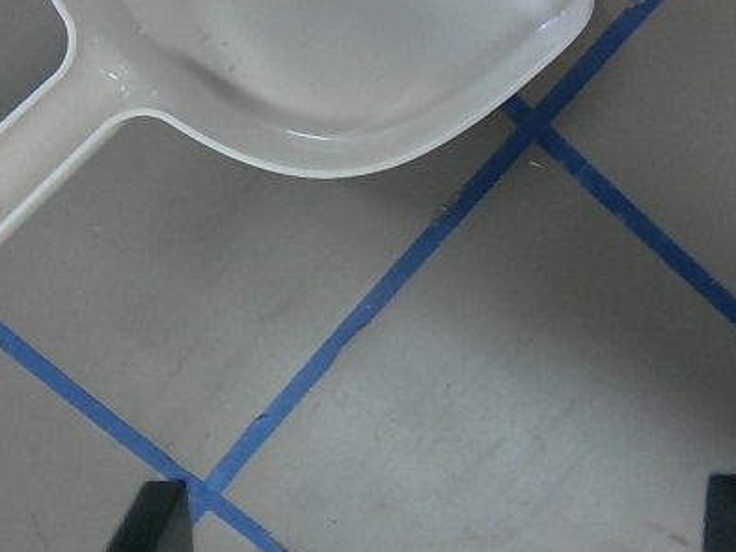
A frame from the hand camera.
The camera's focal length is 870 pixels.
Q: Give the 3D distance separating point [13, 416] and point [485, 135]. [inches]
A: 10.2 in.
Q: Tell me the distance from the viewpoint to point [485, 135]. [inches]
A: 15.5 in.
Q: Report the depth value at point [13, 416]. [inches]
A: 16.5 in.
